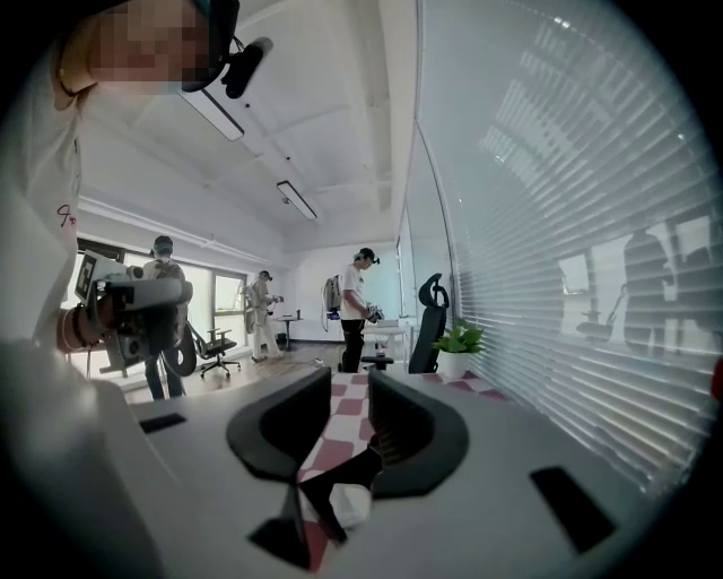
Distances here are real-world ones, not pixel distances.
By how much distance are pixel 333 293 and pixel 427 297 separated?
52.72 inches

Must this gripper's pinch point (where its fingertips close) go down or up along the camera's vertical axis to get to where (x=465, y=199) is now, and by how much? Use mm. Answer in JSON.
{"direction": "up", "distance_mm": 449}

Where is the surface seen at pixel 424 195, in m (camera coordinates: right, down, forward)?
(0.569, -0.757, 1.201)

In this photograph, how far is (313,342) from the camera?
14.510 feet

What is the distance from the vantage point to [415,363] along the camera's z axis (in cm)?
93.6

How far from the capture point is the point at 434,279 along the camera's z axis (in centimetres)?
81.9

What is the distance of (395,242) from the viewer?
4.04m

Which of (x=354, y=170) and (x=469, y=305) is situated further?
(x=354, y=170)

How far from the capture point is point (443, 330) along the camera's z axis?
65.5 centimetres

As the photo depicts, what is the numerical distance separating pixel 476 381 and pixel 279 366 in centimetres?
299.6

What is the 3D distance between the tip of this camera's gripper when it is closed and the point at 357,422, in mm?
364

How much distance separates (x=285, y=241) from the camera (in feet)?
15.34

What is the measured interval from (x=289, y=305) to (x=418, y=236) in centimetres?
391.6

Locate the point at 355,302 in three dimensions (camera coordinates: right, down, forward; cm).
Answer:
(2.8, 13.3, 183.7)

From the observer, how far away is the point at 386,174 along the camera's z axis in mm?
2988

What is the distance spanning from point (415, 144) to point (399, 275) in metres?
3.05

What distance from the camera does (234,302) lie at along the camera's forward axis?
3.45 m

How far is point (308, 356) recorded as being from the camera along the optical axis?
10.847 ft

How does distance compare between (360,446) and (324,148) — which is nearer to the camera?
(360,446)

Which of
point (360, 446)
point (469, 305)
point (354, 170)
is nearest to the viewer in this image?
point (360, 446)

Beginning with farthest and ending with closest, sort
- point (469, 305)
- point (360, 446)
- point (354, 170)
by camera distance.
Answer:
1. point (354, 170)
2. point (469, 305)
3. point (360, 446)

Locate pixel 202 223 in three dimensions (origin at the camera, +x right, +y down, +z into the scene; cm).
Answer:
(-250.8, -112.2, 221.3)

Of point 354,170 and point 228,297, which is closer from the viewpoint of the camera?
point 354,170

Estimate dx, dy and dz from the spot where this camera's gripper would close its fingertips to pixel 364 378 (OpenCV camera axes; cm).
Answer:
(5.3, 29.1, 51.9)

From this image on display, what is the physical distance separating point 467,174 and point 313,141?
8.532 ft

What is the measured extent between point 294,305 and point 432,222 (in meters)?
4.14

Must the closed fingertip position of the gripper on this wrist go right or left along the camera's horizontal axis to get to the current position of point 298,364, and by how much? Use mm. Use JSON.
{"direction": "left", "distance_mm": 956}
